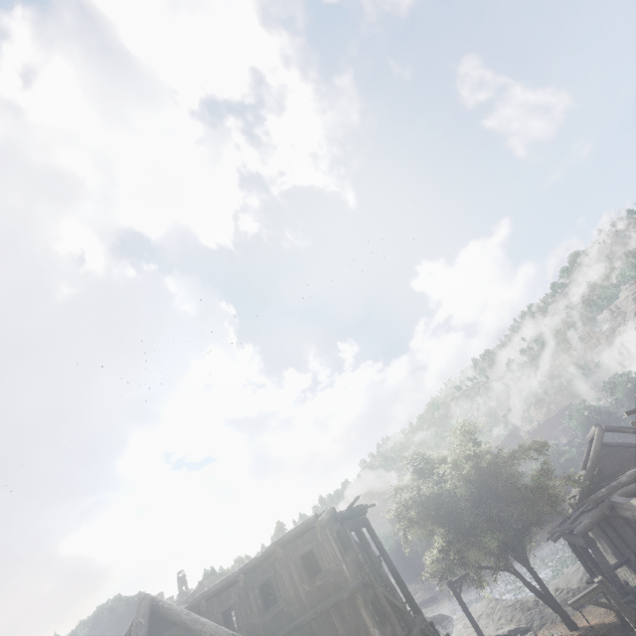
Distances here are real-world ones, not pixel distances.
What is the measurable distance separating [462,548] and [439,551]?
3666mm

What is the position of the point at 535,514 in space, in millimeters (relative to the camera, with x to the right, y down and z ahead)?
(13976, 12633, 20469)

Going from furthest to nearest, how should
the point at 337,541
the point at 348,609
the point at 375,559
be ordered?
the point at 375,559 → the point at 337,541 → the point at 348,609

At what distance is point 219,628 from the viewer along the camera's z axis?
9812 millimetres

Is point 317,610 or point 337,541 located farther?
point 337,541

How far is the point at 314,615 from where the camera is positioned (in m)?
12.7

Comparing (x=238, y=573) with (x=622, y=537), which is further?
(x=622, y=537)

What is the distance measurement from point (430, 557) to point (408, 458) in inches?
287

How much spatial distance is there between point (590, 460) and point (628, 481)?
11.3 feet

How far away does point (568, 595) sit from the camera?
78.8ft

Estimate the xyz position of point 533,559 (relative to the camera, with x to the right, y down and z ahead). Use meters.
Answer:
(29.45, 33.12, 43.53)

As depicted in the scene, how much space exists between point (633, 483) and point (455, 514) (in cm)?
1017

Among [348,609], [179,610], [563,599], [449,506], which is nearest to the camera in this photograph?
[179,610]

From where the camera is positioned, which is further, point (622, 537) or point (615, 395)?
point (615, 395)

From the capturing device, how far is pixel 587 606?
22.7 m

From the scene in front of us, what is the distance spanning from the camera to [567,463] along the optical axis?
177 feet

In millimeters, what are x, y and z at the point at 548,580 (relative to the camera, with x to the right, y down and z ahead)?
(27287, 31177, 37719)

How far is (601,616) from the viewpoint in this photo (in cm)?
1970

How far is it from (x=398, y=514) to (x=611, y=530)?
13.0m

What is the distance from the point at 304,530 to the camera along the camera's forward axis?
14.5 metres

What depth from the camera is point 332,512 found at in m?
16.0

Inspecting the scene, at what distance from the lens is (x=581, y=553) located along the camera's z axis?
57.8ft

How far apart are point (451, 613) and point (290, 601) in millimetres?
43684
